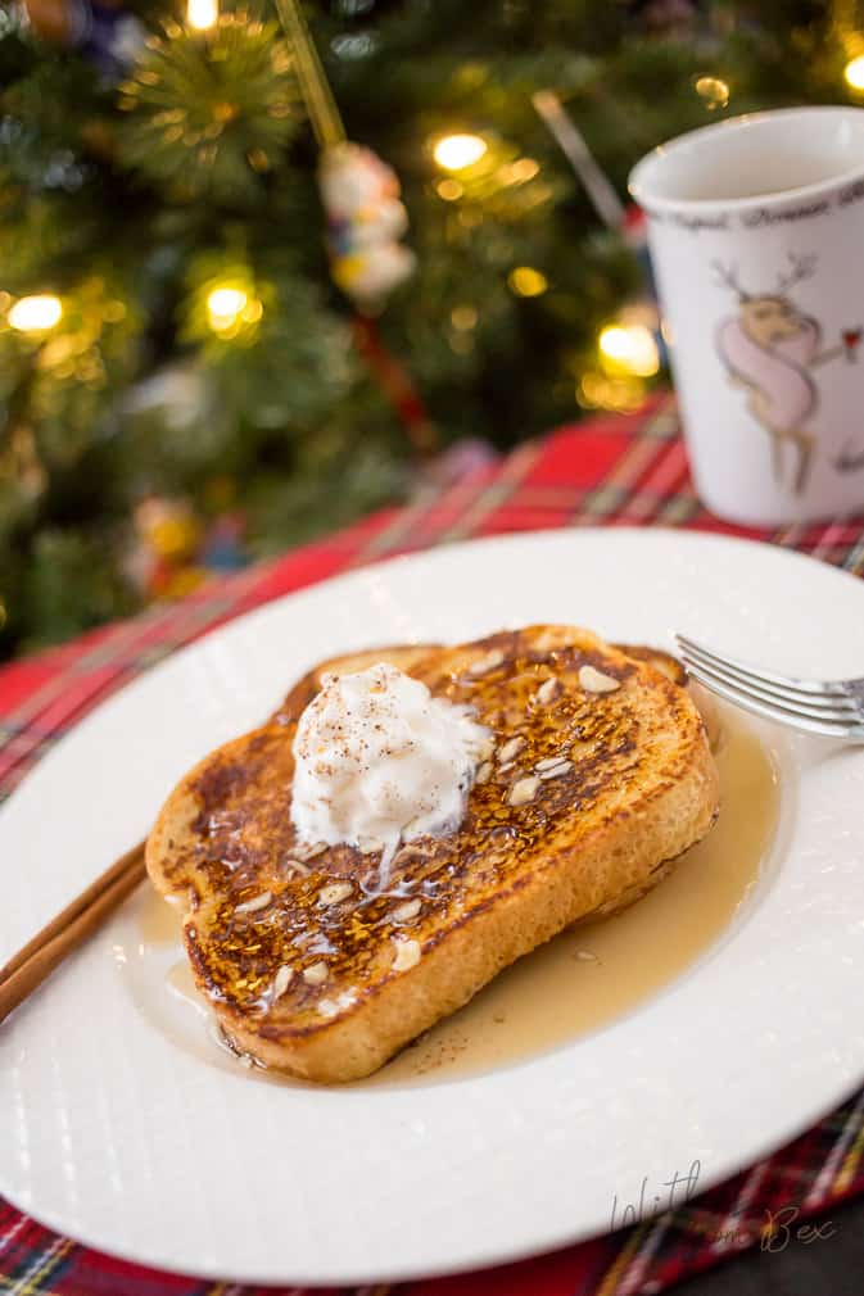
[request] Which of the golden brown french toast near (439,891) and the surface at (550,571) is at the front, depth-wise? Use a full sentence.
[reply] Comparing how far the golden brown french toast near (439,891) and the surface at (550,571) are from the camera, the nearer is the golden brown french toast near (439,891).
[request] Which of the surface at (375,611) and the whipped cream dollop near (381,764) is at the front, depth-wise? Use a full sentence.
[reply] Comparing how far the surface at (375,611) and the whipped cream dollop near (381,764) are from the camera, the nearer is the whipped cream dollop near (381,764).
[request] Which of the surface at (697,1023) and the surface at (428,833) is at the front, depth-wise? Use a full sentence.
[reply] Comparing how far the surface at (697,1023) and the surface at (428,833) are from the camera, the nearer is the surface at (697,1023).
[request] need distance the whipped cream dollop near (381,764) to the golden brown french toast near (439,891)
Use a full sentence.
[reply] Taking depth into account, the whipped cream dollop near (381,764) and the golden brown french toast near (439,891) are 3.0 cm apart.
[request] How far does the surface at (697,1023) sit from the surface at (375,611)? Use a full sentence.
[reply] The straight-line distance between the surface at (375,611) and the surface at (697,1023) is 18.2 cm.
